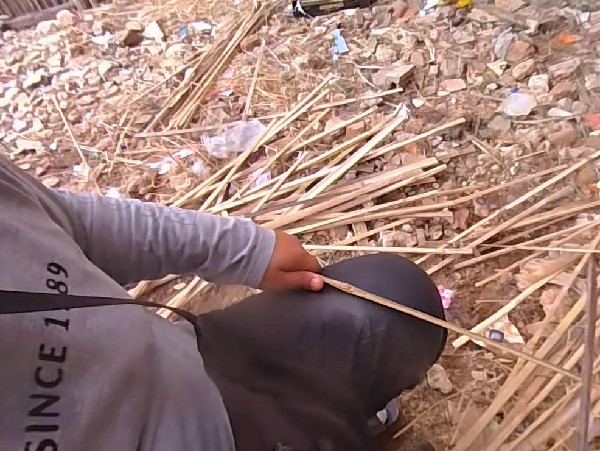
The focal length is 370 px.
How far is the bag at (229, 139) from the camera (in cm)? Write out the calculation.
Edges: (206, 150), (266, 128)
Actual size ≈ 20.0 cm
Size in pixels = sqrt((266 - 206)^2 + (150 - 128)^2) = 64 px
Depth = focal length * actual size / size in pixels = 370 * 20.0 / 64 = 115.6 cm
